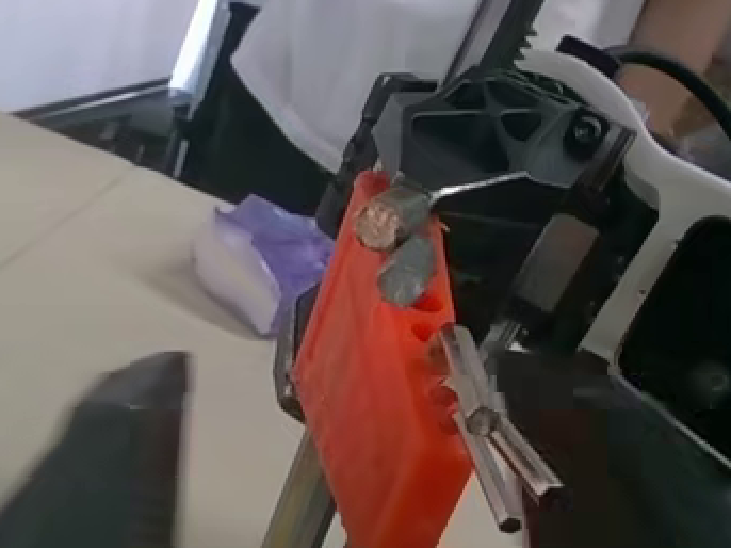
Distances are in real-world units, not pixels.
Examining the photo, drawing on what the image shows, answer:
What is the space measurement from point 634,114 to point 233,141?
2.587 feet

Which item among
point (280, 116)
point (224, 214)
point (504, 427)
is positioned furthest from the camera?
point (280, 116)

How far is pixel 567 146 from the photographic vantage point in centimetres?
16.9

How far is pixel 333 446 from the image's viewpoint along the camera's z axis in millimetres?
110

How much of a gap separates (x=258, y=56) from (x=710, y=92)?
69.9cm

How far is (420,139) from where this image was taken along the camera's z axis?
0.512 ft

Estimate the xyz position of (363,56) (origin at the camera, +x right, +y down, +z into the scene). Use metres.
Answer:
(-0.004, -0.212, 0.830)

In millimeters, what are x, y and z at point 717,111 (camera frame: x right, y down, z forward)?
(98, -46, 250)

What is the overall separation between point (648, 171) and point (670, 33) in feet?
2.40

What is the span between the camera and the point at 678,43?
2.751 ft

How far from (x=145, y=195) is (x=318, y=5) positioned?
289mm

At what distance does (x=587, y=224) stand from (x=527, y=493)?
3.88 inches

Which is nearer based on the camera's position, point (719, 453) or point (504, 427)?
point (504, 427)

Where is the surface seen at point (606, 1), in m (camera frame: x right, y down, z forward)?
(0.220, -0.252, 0.811)

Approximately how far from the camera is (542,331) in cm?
17.3

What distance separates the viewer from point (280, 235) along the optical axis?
1.924 feet

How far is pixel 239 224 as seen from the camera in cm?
55.8

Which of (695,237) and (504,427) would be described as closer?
(504,427)

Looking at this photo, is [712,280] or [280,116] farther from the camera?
[280,116]

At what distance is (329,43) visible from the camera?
84.9cm

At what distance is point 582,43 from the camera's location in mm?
206

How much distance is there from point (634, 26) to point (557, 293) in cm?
74.5

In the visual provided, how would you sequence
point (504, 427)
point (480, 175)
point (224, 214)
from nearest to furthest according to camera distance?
point (504, 427)
point (480, 175)
point (224, 214)
